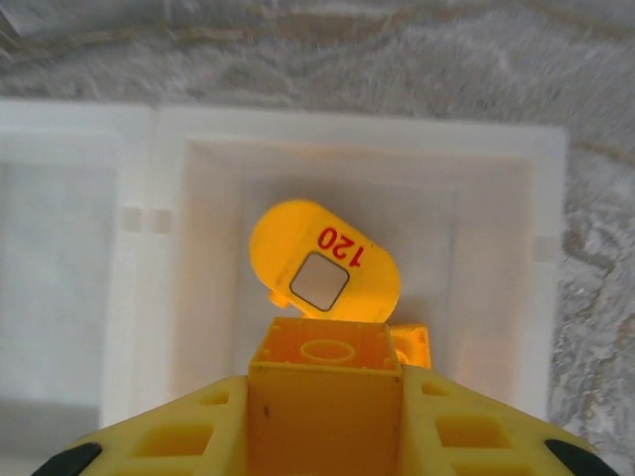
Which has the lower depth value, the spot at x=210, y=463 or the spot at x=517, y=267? The spot at x=210, y=463
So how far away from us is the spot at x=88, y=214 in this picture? 8.1 in
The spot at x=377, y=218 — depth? 7.7 in
